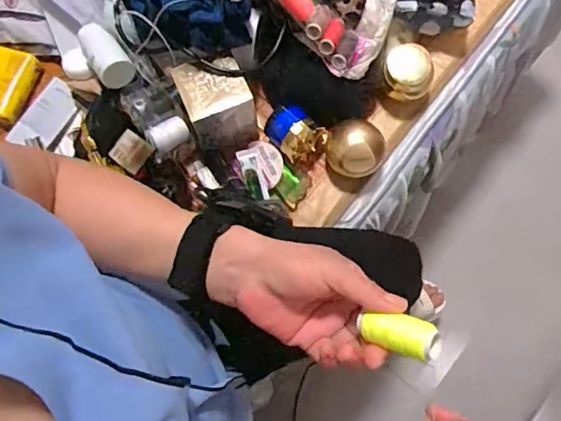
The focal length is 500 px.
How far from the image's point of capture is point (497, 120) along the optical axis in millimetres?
1351

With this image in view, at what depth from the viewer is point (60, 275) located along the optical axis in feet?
0.792

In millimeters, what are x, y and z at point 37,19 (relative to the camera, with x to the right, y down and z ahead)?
(-331, -262, 693)

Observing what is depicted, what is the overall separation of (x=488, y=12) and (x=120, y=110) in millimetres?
544

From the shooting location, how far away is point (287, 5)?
1.938ft

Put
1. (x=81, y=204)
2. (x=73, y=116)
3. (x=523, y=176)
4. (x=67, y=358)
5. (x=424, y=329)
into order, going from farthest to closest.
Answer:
(x=523, y=176) > (x=73, y=116) > (x=81, y=204) > (x=424, y=329) > (x=67, y=358)

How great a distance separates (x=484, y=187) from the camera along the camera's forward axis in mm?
1648

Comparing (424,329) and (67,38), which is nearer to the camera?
(424,329)

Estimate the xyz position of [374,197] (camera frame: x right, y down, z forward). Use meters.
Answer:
(0.128, -0.017, 0.669)

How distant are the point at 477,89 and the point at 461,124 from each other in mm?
55

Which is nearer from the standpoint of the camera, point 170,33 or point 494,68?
point 170,33

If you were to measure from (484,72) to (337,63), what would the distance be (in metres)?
0.252

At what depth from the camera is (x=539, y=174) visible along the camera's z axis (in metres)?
1.629

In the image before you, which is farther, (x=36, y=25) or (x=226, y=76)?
(x=36, y=25)

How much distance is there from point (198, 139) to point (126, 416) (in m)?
0.457

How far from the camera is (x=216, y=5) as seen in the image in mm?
561

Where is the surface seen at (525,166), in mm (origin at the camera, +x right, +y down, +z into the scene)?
(835, -148, 1653)

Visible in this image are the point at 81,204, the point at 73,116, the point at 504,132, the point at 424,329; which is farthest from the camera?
the point at 504,132

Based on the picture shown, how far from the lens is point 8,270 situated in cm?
22.9

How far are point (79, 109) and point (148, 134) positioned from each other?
0.388 feet

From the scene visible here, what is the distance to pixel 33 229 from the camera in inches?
9.28

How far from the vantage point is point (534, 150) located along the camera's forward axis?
1635 mm

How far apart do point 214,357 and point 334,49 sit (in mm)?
391
